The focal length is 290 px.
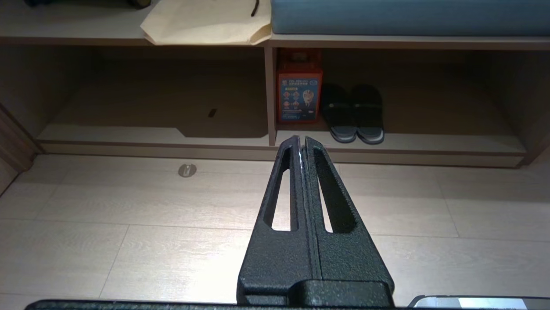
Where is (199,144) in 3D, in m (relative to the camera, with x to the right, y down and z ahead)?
(-0.244, -0.034, 0.923)

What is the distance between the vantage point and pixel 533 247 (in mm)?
751

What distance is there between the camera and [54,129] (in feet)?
3.204

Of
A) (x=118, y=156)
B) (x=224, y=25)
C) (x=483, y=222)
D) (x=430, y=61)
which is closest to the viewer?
(x=224, y=25)

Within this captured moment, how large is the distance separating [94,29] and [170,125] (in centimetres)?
35.7

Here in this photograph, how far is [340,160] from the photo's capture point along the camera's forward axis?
0.936 meters

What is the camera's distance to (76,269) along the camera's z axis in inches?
29.04

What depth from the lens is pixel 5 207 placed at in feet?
2.839

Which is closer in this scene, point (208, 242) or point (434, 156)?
point (208, 242)

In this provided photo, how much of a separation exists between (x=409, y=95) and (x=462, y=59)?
13.74 inches

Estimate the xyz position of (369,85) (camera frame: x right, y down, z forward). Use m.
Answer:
(0.351, -0.258, 1.058)

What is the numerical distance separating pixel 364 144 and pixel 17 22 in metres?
1.005

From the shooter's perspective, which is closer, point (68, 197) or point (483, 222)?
point (483, 222)

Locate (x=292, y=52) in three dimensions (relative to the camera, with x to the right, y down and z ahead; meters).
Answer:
(0.054, -0.322, 0.899)

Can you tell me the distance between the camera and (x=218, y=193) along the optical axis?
88.1 cm

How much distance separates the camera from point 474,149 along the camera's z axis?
2.892ft

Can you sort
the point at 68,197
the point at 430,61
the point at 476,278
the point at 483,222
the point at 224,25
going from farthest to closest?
the point at 430,61 > the point at 68,197 > the point at 483,222 > the point at 476,278 > the point at 224,25

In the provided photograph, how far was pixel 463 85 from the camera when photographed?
109.1 centimetres

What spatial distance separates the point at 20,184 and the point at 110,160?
11.05 inches

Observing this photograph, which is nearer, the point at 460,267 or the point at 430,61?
the point at 460,267

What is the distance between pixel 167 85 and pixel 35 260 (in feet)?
2.279

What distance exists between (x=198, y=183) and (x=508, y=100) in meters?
1.073

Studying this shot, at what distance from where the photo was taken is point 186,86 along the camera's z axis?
1.112 metres
